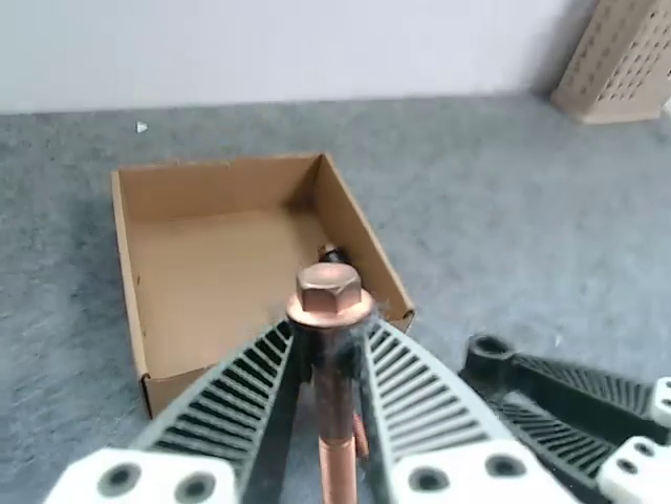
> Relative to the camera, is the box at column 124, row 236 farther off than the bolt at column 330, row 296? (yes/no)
yes
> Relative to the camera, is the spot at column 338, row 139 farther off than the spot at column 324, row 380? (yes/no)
yes
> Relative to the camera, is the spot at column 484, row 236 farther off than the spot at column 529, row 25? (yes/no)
no
